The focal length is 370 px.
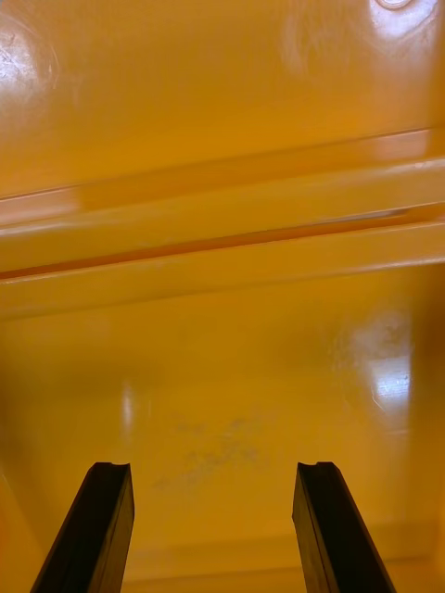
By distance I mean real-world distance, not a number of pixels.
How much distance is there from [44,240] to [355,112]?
5.65 inches

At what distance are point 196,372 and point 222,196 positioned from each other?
12.7 cm

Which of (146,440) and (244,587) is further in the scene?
(244,587)

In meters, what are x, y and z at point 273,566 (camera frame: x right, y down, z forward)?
(0.046, 0.214, 0.286)

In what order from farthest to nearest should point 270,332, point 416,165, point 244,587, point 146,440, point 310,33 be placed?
1. point 244,587
2. point 146,440
3. point 270,332
4. point 310,33
5. point 416,165

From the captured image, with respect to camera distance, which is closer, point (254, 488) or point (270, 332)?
point (270, 332)

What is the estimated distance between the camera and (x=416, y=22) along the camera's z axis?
0.152 metres

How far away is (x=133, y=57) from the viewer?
0.508 ft

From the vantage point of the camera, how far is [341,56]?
15.6cm

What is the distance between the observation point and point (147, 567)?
28.4 cm

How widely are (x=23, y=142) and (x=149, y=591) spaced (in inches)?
13.23

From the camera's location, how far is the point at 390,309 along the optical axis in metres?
0.203

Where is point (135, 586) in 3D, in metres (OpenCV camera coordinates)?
(-0.064, 0.235, 0.293)

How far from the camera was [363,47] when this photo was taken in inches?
6.11

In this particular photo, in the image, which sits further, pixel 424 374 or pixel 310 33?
pixel 424 374

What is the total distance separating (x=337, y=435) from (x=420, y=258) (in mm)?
155

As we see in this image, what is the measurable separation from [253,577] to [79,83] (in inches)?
13.93

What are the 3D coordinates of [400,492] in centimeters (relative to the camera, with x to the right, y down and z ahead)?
(13.3, 14.0, 25.8)

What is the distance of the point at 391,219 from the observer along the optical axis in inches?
4.66

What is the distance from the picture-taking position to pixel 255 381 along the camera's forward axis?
0.219 meters

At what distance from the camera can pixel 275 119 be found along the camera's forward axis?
16.5 centimetres

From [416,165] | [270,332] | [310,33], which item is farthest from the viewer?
[270,332]

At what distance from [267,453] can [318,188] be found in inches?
7.38
